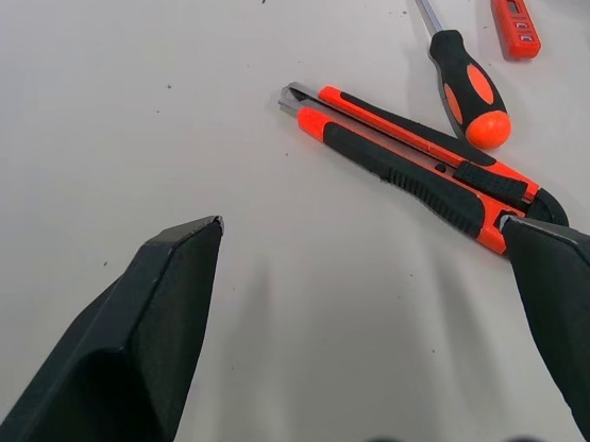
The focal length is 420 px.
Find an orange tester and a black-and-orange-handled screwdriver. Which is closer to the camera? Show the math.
Orange tester: pixel (519, 37), depth ≈ 23.9 cm
Black-and-orange-handled screwdriver: pixel (476, 107), depth ≈ 20.3 cm
Depths: 20.3 < 23.9
Closer to the camera: black-and-orange-handled screwdriver
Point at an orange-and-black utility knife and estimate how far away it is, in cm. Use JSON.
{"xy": [458, 181], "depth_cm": 18.7}
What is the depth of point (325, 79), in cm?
23.9
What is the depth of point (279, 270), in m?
0.179
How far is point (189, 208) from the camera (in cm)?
19.6
